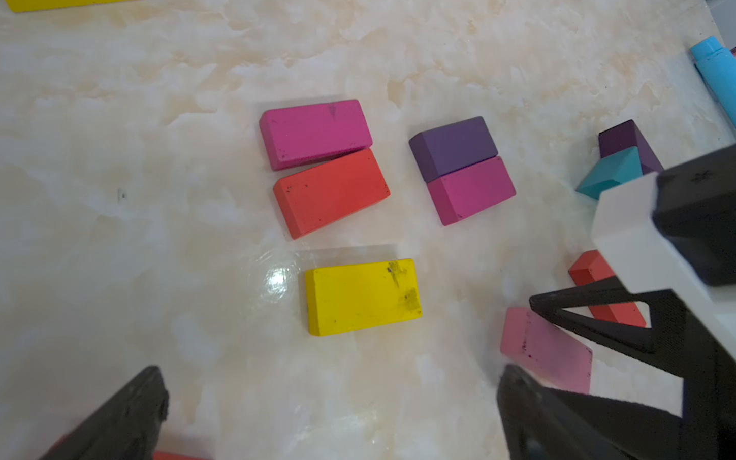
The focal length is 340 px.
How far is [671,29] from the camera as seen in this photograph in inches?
19.26

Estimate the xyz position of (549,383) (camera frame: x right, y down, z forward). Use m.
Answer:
(0.107, 0.084, 0.227)

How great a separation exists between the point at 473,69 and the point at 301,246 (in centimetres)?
20.2

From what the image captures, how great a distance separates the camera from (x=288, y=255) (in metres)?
0.179

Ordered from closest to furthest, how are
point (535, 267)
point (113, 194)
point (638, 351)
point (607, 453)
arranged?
point (607, 453)
point (113, 194)
point (638, 351)
point (535, 267)

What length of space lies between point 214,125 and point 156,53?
4.7 cm

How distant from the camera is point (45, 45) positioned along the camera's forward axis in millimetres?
140

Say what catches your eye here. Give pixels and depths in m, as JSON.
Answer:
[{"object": "yellow block", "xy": [361, 297], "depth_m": 0.179}]

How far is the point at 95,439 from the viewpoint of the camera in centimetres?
6.8

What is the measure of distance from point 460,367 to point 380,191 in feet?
0.357

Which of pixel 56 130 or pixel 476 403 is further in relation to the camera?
pixel 476 403

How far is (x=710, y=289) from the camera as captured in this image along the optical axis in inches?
4.37

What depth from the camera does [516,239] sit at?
260 mm

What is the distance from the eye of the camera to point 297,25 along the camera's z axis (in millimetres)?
207

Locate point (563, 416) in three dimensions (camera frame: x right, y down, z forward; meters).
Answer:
(0.042, 0.037, 0.083)

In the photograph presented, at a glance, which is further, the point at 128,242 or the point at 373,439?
the point at 373,439

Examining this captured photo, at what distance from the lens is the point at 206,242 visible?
16.0cm

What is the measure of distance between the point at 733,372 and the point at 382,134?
0.184 metres
